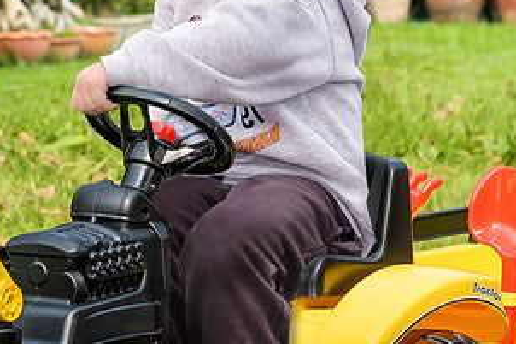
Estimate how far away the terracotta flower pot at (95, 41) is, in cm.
1071.1
